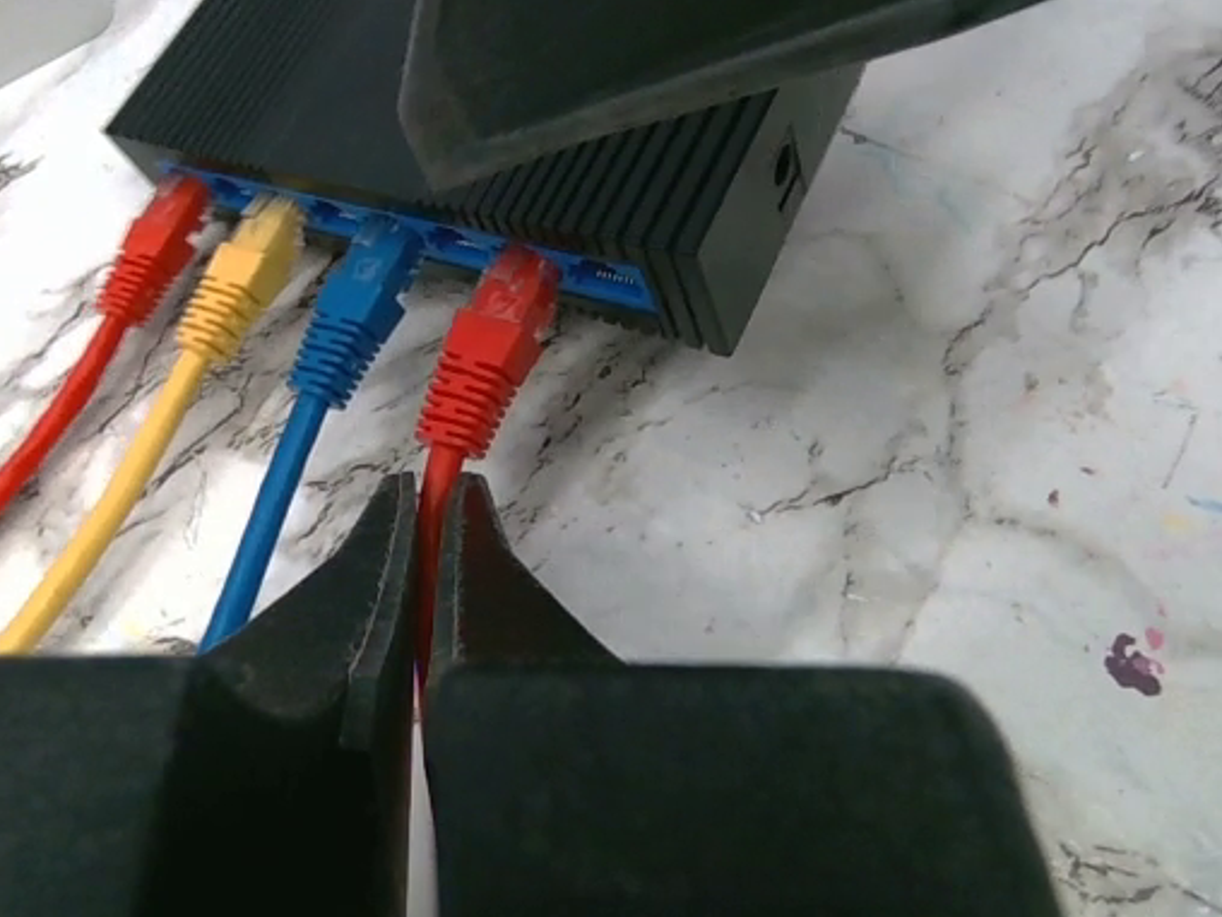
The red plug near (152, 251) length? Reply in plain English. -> Measured end to end, the red plug near (152, 251) is approximately 0.032 metres.
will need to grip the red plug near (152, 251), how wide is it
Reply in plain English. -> The breadth of the red plug near (152, 251) is about 0.013 metres.
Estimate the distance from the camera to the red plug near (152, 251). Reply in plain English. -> In camera coordinates, the red plug near (152, 251) has a depth of 0.188 metres.
